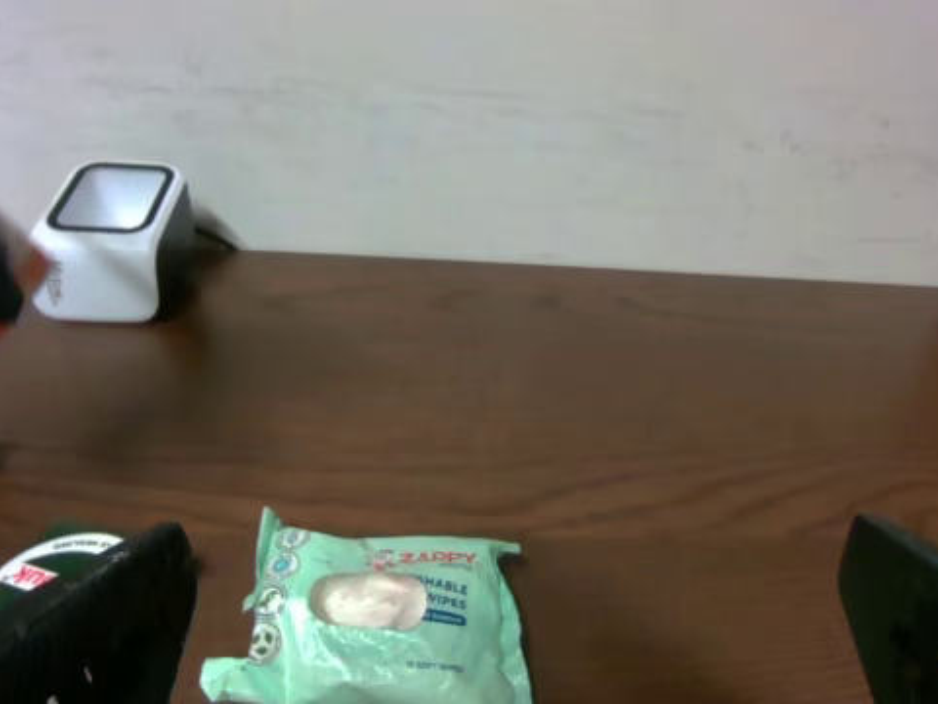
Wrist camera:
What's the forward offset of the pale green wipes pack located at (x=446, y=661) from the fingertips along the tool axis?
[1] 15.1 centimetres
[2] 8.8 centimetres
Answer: 2
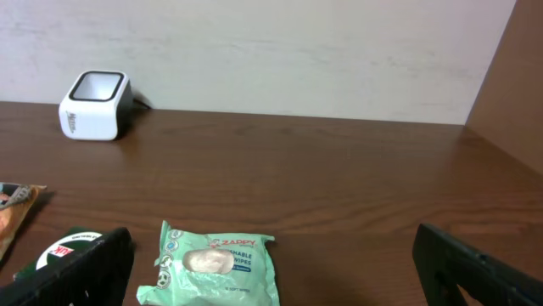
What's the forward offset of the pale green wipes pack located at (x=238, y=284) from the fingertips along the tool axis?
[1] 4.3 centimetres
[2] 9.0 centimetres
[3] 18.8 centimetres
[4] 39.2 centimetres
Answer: 2
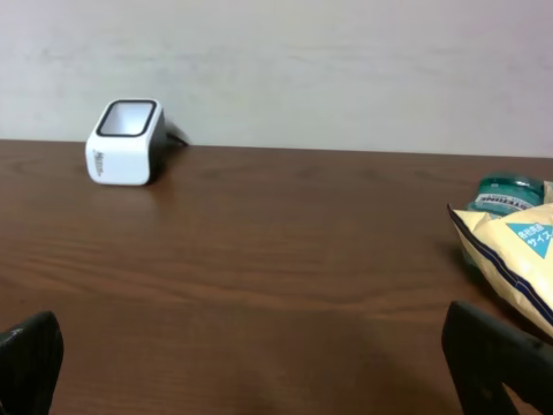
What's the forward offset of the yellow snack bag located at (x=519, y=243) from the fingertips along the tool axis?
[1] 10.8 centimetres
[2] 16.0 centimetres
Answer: 2
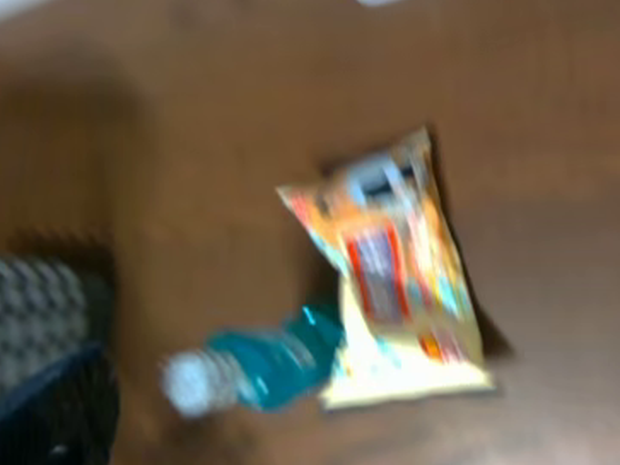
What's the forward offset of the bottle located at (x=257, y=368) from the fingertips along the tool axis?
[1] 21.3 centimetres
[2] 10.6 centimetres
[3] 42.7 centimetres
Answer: 1
